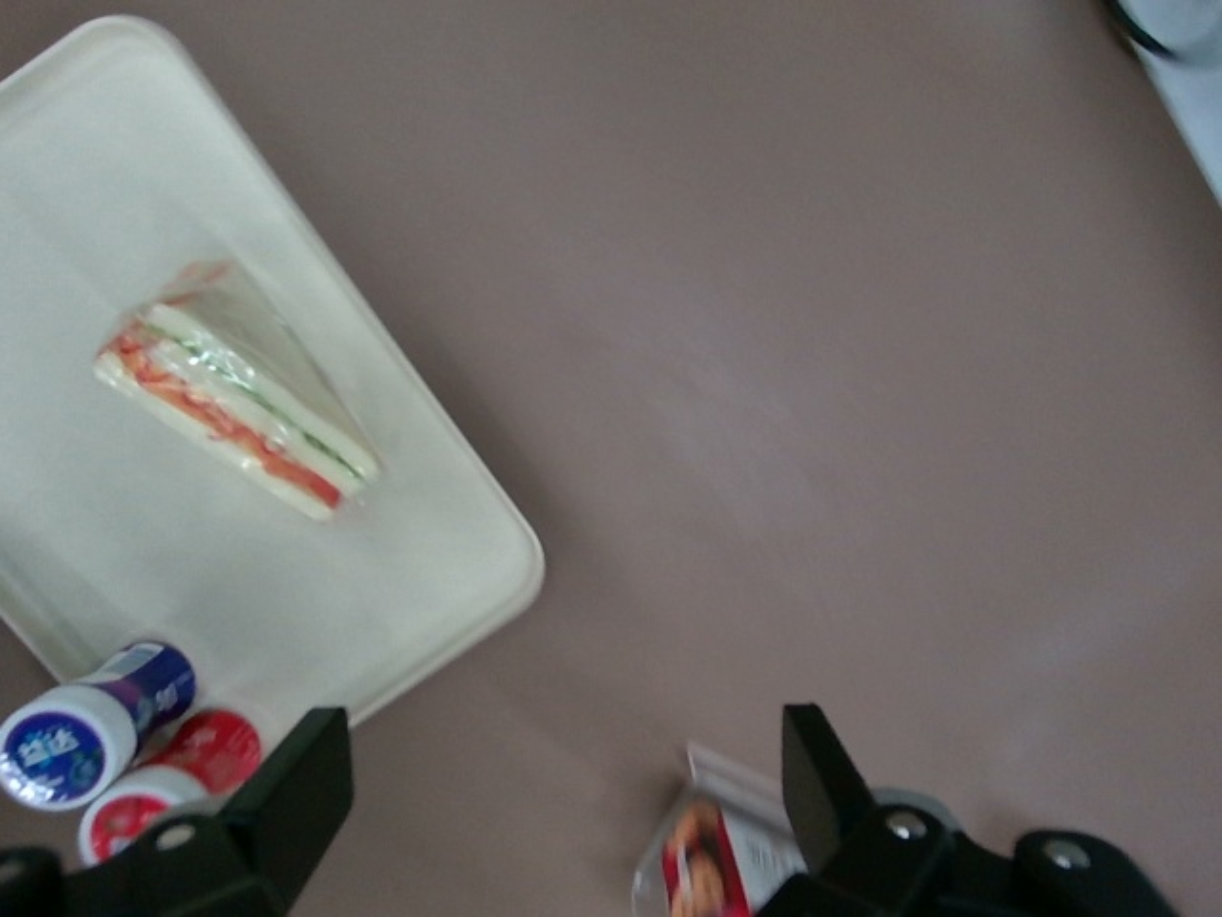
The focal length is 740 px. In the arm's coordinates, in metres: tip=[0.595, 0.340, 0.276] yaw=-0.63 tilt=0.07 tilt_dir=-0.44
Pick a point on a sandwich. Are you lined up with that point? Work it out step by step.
Sandwich: at (239, 411)
Going straight down, the gripper lands at: (573, 496)
Offset right in the image ≈ -0.156 m
Offset up in the image ≈ 0.057 m
Image right, in the arm's axes = (cos(yaw), sin(yaw)) = (cos(-0.63), sin(-0.63)) = (0.808, -0.589)
Image up, in the arm's axes = (-sin(yaw), cos(yaw)) = (0.589, 0.808)
Move = offset right × image right + offset up × image up = -0.156 × (0.808, -0.589) + 0.057 × (0.589, 0.808) = (-0.092, 0.138) m
New position = tip + move = (0.595, 0.340) + (-0.092, 0.138) = (0.503, 0.478) m
Distance to move = √((-0.092)² + 0.138²) = 0.166 m
Lined up (within 0.02 m)? 0.166 ≥ 0.02, so no
